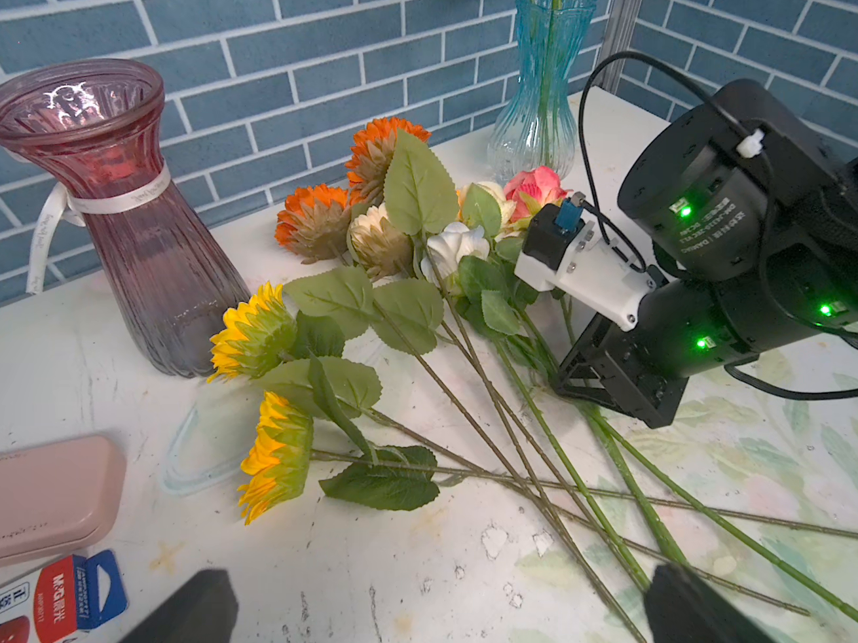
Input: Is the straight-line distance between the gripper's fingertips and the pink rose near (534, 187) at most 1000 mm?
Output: Yes
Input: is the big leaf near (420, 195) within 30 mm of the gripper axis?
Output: Yes
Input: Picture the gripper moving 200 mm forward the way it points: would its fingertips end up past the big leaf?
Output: No
